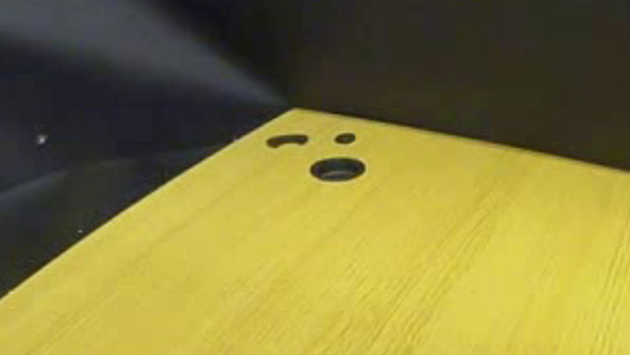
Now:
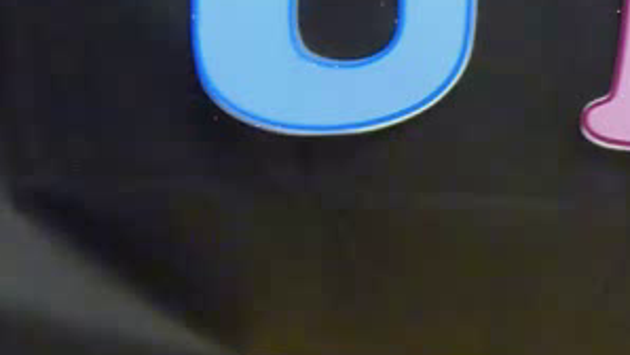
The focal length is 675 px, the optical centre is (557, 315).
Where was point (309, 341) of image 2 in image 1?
[368, 93]
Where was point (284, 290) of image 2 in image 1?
[346, 37]
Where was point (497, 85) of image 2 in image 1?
out of view
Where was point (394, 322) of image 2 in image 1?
[465, 84]
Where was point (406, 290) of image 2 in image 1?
[486, 49]
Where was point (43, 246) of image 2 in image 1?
out of view
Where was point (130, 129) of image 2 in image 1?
out of view
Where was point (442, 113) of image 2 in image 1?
out of view
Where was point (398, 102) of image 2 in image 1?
out of view
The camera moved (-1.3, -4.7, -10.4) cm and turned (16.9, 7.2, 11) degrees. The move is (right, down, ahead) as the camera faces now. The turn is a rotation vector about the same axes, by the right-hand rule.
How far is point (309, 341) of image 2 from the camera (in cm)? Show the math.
Match in image 1: (368, 93)
Lens distortion: too large to triangulate
Depth by eye ≈ 77.3 cm
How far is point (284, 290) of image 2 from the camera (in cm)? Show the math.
Match in image 1: (346, 37)
Lens distortion: too large to triangulate
Depth by eye ≈ 72.7 cm
